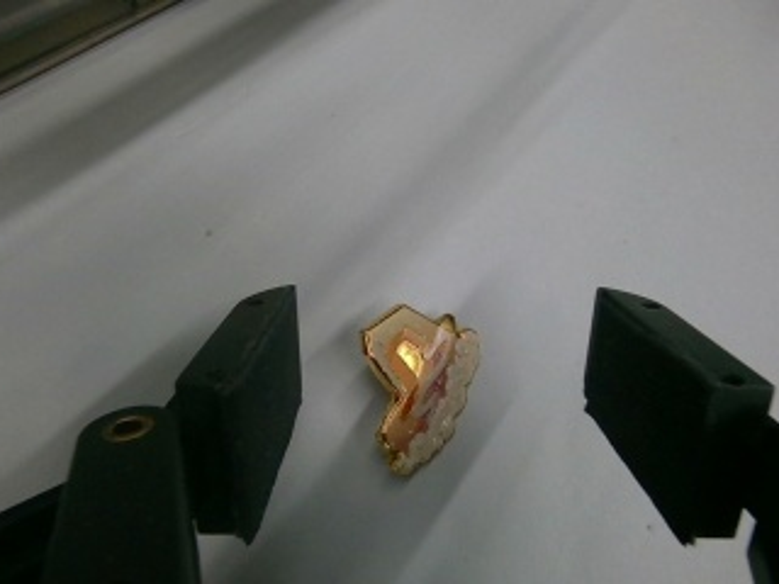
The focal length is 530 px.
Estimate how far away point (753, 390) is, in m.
0.067
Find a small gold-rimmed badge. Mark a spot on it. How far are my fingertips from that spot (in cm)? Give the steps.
Where the fingertips would meet: at (444, 327), depth ~ 11.4 cm
Small gold-rimmed badge: at (422, 385), depth ~ 11.9 cm
Ahead = object depth - fingertip depth = 11.9 - 11.4 = 0.5 cm
Right of the fingertips ~ -0.4 cm
Down from the fingertips ~ 1.4 cm
Distance = sqrt(ahead**2 + right**2 + down**2) = sqrt(0.5**2 + (-0.4)**2 + 1.4**2) = 1.5 cm
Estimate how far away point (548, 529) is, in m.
0.123
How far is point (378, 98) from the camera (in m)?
0.160
